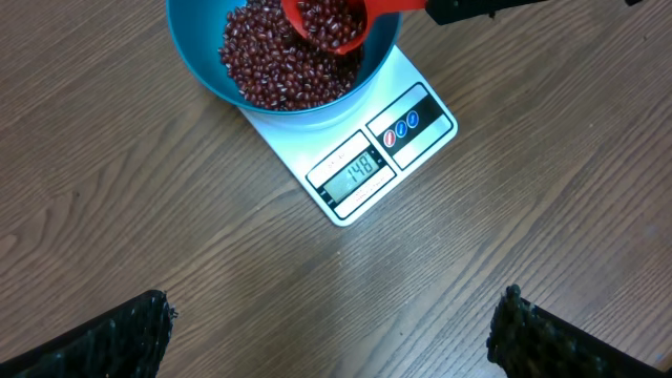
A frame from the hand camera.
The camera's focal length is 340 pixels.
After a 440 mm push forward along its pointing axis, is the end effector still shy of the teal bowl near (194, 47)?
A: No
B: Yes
A
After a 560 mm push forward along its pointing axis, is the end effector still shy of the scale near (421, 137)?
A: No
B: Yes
A
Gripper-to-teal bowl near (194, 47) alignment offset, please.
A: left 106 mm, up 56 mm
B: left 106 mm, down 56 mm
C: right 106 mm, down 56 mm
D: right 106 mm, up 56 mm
A
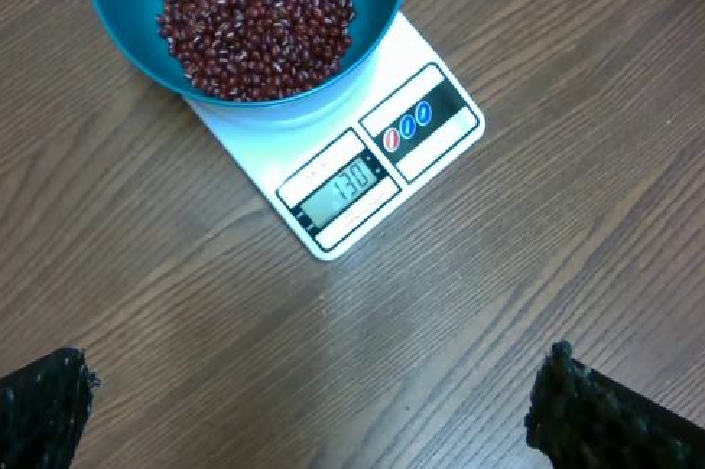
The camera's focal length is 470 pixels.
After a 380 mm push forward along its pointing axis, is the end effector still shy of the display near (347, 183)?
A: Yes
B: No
B
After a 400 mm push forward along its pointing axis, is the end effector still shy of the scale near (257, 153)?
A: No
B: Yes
A
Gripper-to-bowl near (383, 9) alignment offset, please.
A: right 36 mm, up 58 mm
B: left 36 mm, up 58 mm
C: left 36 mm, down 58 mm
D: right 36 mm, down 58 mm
A
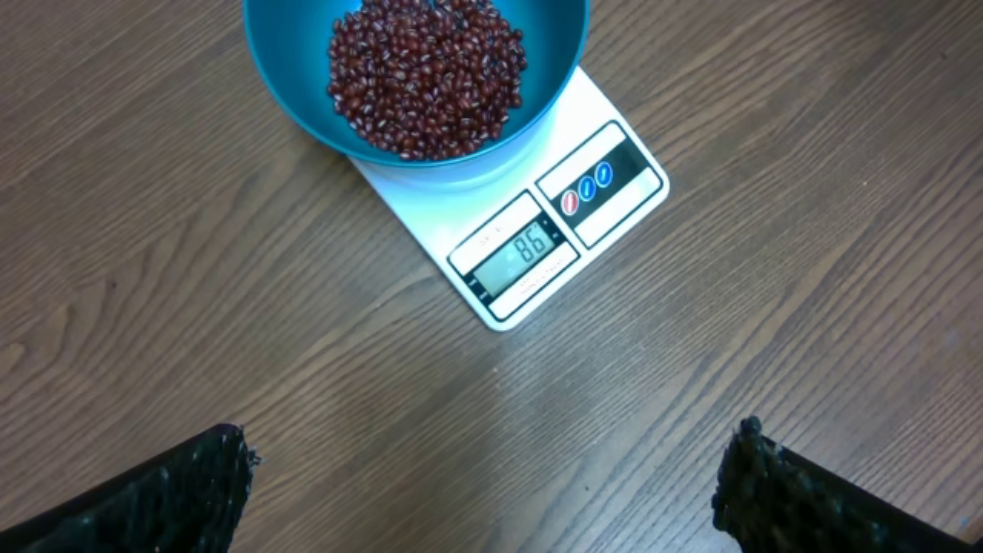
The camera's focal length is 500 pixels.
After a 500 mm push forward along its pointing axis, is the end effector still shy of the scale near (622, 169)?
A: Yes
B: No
B
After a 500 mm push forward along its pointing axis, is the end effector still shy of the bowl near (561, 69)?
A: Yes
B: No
B
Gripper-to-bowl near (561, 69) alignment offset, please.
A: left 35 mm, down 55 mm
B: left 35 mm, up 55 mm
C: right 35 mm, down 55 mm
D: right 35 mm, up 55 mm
D
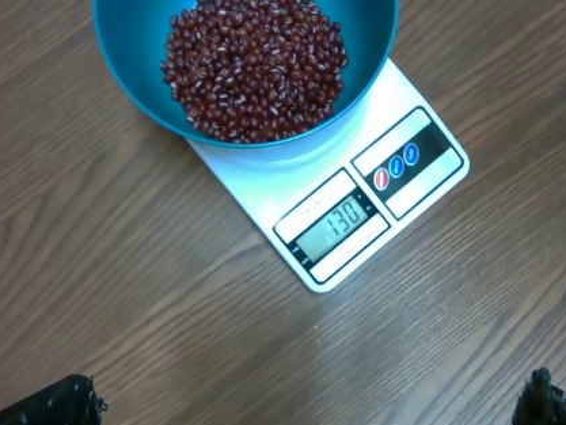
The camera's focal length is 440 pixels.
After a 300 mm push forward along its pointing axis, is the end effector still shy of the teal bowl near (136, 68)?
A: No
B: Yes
A
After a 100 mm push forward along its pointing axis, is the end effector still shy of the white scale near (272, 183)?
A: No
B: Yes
B
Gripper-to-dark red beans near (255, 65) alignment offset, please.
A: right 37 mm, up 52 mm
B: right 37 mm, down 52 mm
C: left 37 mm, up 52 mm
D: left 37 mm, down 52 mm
C
